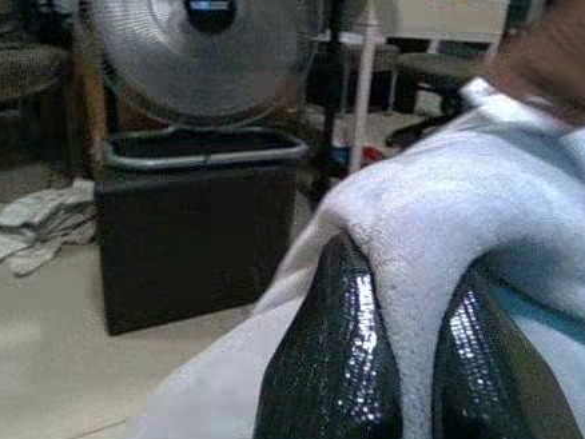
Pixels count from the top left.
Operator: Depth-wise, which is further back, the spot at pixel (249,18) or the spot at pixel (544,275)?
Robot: the spot at pixel (249,18)
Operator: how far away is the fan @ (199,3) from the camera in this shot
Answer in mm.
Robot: roughly 951 millimetres
